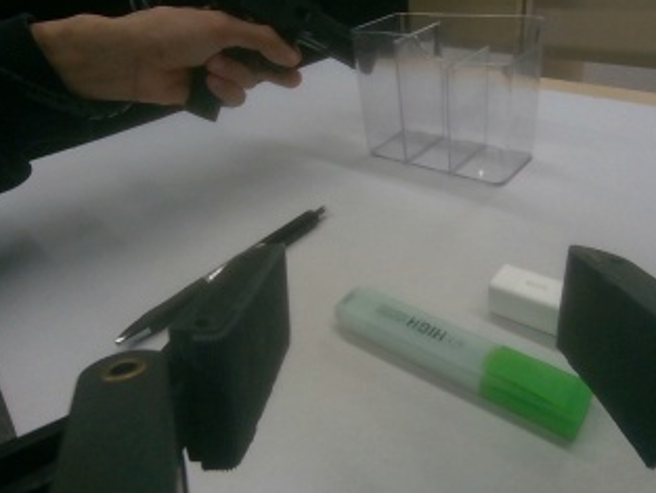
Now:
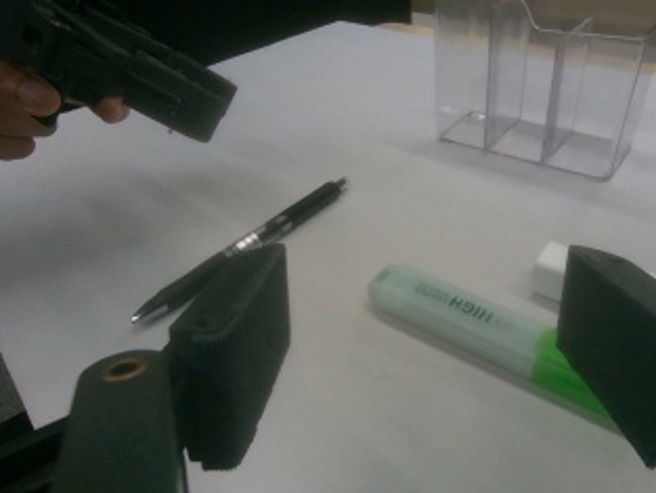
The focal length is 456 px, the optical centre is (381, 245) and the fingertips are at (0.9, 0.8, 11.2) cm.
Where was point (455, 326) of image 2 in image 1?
[412, 344]
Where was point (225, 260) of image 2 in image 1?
[204, 285]
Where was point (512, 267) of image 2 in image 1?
[459, 286]
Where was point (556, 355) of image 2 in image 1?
[505, 371]
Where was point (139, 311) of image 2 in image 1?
[123, 333]
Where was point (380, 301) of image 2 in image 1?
[345, 322]
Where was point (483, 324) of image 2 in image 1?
[437, 342]
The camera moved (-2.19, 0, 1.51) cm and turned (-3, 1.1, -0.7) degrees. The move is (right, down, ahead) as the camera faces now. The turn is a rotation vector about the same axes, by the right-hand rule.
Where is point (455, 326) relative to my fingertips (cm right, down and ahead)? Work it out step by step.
Same point in image 1: (412, 344)
Lens distortion: small
Without the rotation = (412, 344) rotated by (3, -1.1, 0.7) degrees = (402, 319)
Shift in x = 402 - 455 = -53 px
Pixels from centre = 402 - 381 = 21 px
Depth = (focal length × move right - pixels from centre × move ahead) / shift = (456 × (-2.19) - 21 × 1.51) / (-53) = (-998.64 - 31.71) / (-53) = -1030.35 / (-53) = 19.4 cm
Right of the camera = (x - centre x) × depth / focal length = (455 - 381) × 19.4 / 456 = 3.1 cm
Down from the camera = (y - centre y) × depth / focal length = (326 - 245) × 19.4 / 456 = 3.4 cm
Offset = (right, down, depth) - fingertips = (3.1, 3.4, 19.4) - (0.9, 0.8, 11.2) = (2.2, 2.6, 8.2) cm
Is that point where the fingertips would close? no
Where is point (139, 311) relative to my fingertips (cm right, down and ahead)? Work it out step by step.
Same point in image 1: (123, 333)
Lens distortion: small
Without the rotation = (123, 333) rotated by (3, -1.1, 0.7) degrees = (113, 306)
Shift in x = 113 - 139 = -26 px
Pixels from centre = 113 - 381 = -268 px
Depth = (focal length × move right - pixels from centre × move ahead) / shift = (456 × (-2.19) - (-268) × 1.51) / (-26) = (-998.64 - (-404.68)) / (-26) = -593.96 / (-26) = 22.8 cm
Right of the camera = (x - centre x) × depth / focal length = (139 - 381) × 22.8 / 456 = -12.1 cm
Down from the camera = (y - centre y) × depth / focal length = (311 - 245) × 22.8 / 456 = 3.3 cm
Offset = (right, down, depth) - fingertips = (-12.1, 3.3, 22.8) - (0.9, 0.8, 11.2) = (-13.0, 2.5, 11.6) cm
Is that point where the fingertips would close? no
